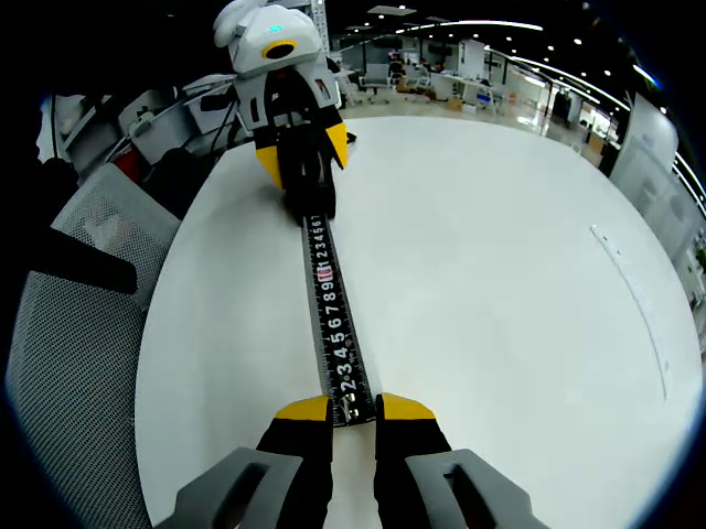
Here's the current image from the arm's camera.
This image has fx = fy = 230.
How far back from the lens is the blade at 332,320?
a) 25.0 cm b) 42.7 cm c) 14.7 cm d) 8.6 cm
c) 14.7 cm
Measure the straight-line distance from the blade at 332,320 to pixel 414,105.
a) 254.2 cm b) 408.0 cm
b) 408.0 cm
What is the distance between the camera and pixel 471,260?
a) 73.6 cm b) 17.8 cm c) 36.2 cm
b) 17.8 cm
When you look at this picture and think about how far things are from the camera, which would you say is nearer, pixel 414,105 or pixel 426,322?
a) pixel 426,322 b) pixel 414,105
a) pixel 426,322
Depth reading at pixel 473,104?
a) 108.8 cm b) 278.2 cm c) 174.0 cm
b) 278.2 cm
